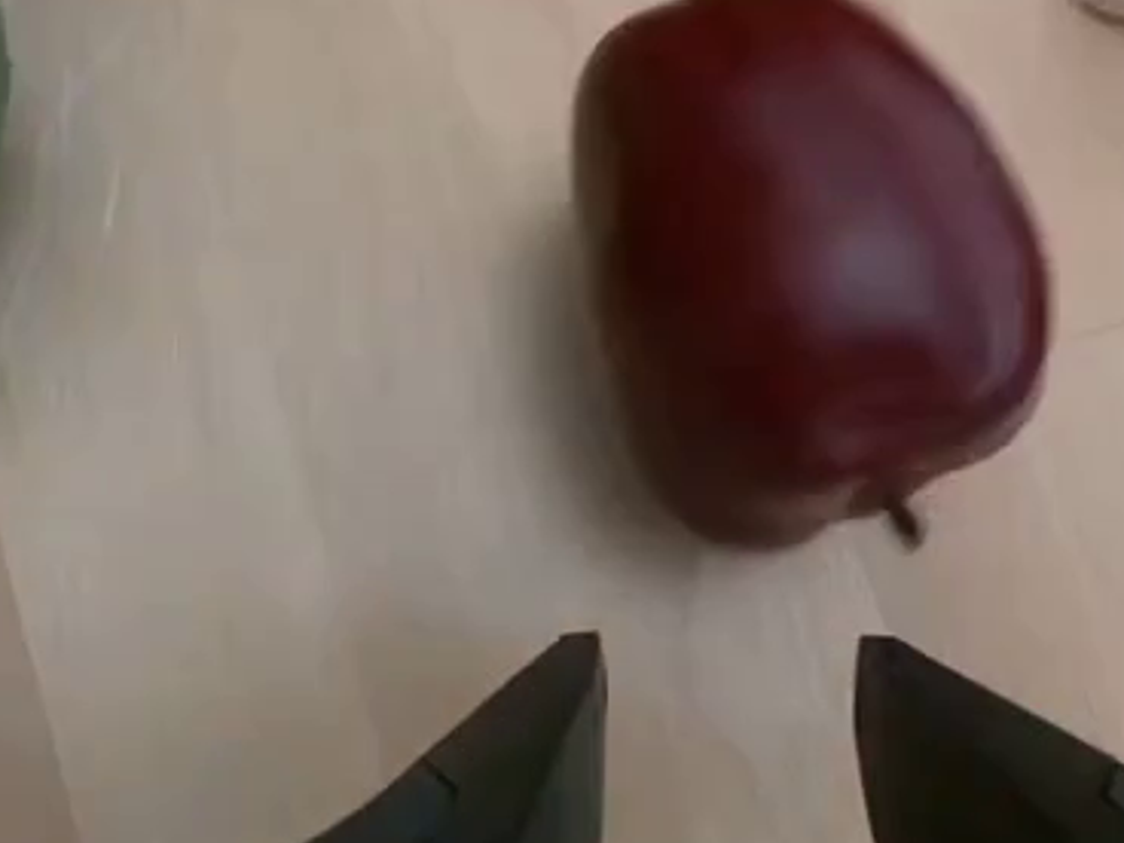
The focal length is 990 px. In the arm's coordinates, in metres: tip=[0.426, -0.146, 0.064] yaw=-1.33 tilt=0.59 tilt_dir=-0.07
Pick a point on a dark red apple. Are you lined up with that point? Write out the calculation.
Dark red apple: pixel (810, 248)
Going straight down, the gripper lands at: (623, 693)
Offset right in the image ~ 0.012 m
Offset up in the image ~ 0.055 m
Image right, in the arm's axes = (cos(yaw), sin(yaw)) = (cos(-1.33), sin(-1.33)) = (0.238, -0.971)
Image up, in the arm's axes = (-sin(yaw), cos(yaw)) = (0.971, 0.238)
Move = offset right * image right + offset up * image up = 0.012 * (0.238, -0.971) + 0.055 * (0.971, 0.238) = (0.056, 0.001) m
New position = tip + move = (0.426, -0.146) + (0.056, 0.001) = (0.482, -0.145) m
Length of the move = sqrt(0.056**2 + 0.001**2) = 0.056 m
Lined up (within 0.02 m)? 0.056 >= 0.02, so no
